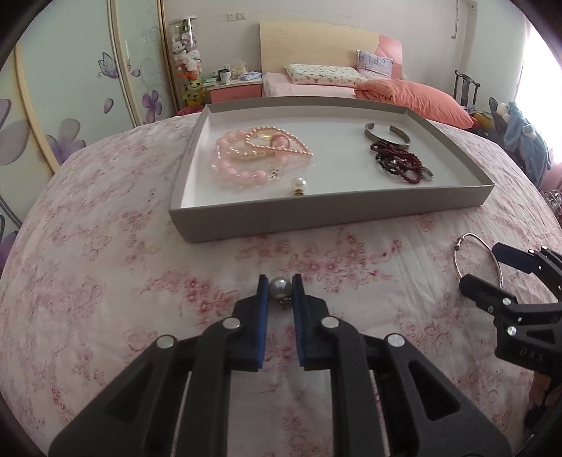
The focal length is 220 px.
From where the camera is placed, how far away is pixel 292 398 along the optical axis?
0.088 metres

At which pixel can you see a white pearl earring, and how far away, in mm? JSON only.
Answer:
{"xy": [298, 184], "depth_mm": 172}

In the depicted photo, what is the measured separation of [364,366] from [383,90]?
4.341 ft

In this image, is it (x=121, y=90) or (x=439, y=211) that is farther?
(x=121, y=90)

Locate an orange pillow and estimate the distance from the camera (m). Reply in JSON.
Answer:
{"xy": [415, 95], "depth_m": 0.855}

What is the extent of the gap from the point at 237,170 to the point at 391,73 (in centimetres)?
237.6

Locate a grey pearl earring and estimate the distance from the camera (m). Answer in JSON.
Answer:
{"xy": [280, 288], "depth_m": 0.116}

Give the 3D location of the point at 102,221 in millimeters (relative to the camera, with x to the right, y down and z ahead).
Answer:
(-180, -8, 164)

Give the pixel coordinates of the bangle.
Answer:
(456, 260)

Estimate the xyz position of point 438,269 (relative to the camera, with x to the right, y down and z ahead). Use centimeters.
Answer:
(12.3, 3.1, 13.2)

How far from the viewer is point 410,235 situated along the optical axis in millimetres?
153

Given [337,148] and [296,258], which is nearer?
[296,258]

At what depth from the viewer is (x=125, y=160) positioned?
23.5 centimetres

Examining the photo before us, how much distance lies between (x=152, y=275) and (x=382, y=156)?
0.808 feet

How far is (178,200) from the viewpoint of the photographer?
0.445ft

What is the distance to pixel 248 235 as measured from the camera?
5.95 inches

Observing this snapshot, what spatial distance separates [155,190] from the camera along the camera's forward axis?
188 mm

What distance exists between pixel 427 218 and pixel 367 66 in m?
2.166

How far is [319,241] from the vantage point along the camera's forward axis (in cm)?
15.1

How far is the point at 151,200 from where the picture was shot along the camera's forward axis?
0.179m

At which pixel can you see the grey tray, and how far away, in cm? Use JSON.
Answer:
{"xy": [316, 221], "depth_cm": 15.0}

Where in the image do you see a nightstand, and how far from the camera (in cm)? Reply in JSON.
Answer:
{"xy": [235, 86], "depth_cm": 148.4}

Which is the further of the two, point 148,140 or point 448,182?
point 148,140
